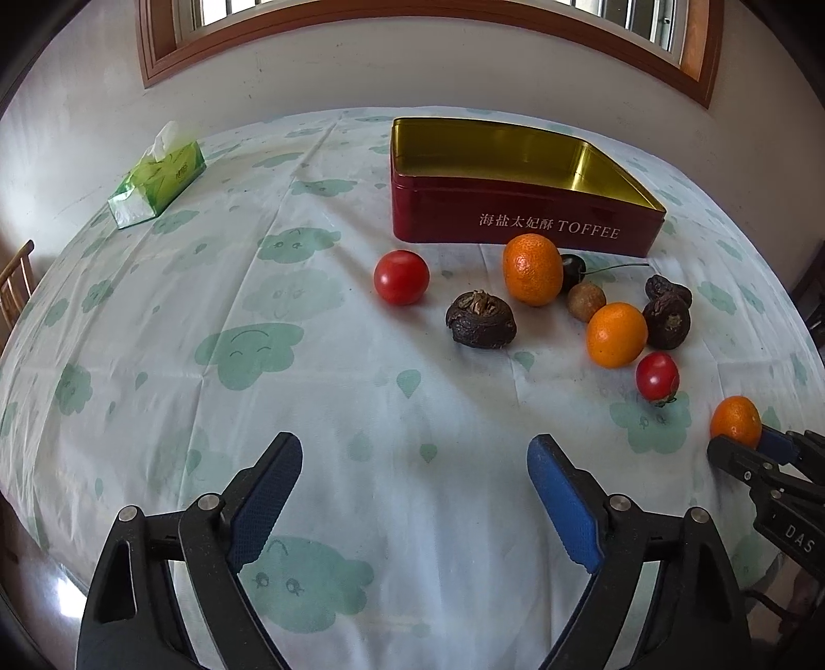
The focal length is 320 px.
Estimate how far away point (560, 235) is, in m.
0.207
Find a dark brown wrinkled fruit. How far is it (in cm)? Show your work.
Position in the image: (479, 319)
Opposite edges: (446, 316), (514, 322)
Span in the image = √((514 - 446)² + (322 - 316)²) = 68 px
Actual span ≈ 3.5 cm
Depth = focal length × actual span / span in the image = 320 × 3.5 / 68 = 16.5 cm
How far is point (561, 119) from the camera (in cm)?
55.6
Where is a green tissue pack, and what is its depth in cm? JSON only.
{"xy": [173, 161], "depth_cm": 27.2}
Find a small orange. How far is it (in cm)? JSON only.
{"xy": [531, 261], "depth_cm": 15.6}
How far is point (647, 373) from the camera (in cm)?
13.9
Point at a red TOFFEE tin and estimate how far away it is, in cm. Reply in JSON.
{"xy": [468, 180], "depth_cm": 17.5}
